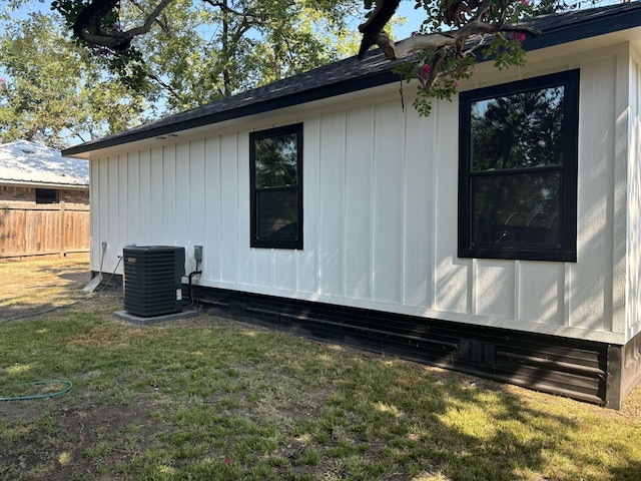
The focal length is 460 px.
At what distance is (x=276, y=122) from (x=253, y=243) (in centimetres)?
161

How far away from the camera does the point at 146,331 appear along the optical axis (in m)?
5.77

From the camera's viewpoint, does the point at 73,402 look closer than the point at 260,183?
Yes

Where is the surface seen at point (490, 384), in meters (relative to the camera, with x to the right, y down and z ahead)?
(1.44, 1.22, 3.94)

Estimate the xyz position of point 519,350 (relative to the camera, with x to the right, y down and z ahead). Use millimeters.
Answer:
(1671, 922, 3891)

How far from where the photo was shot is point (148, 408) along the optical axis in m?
3.33

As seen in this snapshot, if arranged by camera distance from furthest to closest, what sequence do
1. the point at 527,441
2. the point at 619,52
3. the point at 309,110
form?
the point at 309,110, the point at 619,52, the point at 527,441

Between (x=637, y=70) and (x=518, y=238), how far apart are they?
1.63 m

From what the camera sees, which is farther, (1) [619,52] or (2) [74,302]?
(2) [74,302]

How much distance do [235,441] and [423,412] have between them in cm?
131

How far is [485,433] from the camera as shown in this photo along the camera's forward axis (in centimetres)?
295

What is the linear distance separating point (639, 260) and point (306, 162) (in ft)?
11.5

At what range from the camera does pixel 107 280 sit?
29.9ft

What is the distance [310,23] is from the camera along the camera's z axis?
16.9 metres

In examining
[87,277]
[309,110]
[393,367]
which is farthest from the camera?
[87,277]

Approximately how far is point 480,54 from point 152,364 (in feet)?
13.0

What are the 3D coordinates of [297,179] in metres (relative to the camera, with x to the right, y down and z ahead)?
(-0.28, -0.75, 5.71)

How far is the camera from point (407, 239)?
460 cm

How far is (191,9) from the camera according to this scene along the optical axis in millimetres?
18453

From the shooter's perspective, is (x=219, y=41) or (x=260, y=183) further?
(x=219, y=41)

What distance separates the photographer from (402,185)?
4641 millimetres

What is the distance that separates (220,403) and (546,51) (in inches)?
143

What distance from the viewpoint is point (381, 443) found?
9.27 feet
